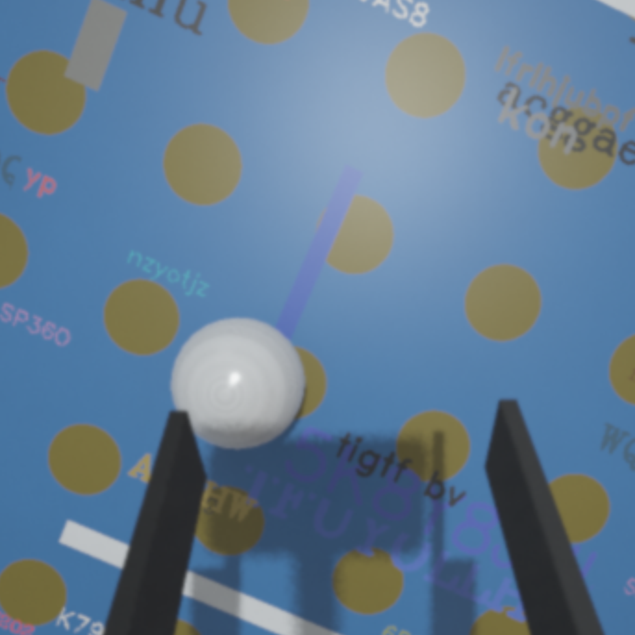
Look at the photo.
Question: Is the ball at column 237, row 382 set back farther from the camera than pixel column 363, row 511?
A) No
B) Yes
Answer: A)

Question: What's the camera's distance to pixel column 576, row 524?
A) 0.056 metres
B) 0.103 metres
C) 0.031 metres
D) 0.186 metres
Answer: D)

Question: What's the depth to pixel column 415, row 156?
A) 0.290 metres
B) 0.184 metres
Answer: B)

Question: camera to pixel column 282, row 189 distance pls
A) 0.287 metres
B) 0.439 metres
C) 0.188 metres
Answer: C)

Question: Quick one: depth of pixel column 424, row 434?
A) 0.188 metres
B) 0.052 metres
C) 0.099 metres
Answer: A)

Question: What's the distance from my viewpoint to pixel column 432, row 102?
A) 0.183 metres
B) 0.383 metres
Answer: A)

